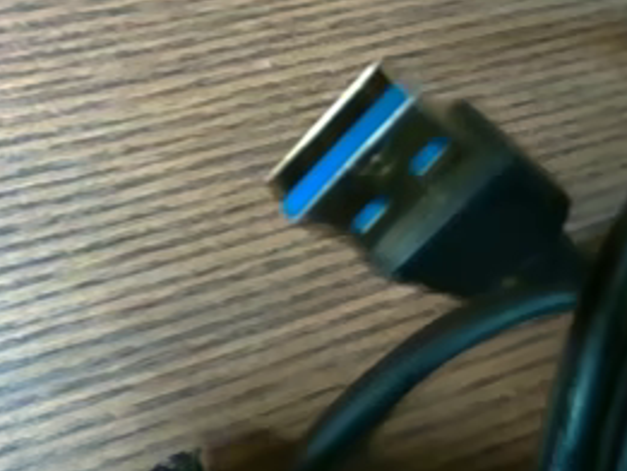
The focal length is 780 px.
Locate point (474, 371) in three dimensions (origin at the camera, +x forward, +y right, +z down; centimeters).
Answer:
(10.7, 2.3, 1.9)

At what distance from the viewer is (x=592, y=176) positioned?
0.11 m

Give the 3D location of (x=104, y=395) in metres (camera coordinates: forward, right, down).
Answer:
(0.103, -0.026, 0.020)

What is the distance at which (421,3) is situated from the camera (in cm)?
10.7

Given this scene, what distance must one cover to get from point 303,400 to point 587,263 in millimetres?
43

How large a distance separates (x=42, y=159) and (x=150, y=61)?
18 mm

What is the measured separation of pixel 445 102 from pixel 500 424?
1.80 inches

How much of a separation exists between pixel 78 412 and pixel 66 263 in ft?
0.06

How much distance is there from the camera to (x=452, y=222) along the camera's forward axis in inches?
3.59

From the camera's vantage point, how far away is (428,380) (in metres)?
0.11

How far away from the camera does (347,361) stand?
0.347 ft

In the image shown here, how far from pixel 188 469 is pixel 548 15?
0.255 ft

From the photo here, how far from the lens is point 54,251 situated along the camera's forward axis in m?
0.10

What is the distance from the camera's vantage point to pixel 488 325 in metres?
0.10

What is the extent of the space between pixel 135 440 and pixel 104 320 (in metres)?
0.02

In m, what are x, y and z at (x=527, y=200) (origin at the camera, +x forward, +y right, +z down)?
(0.091, 0.026, -0.004)

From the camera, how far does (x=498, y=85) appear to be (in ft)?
0.35

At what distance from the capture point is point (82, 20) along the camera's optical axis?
0.10 meters
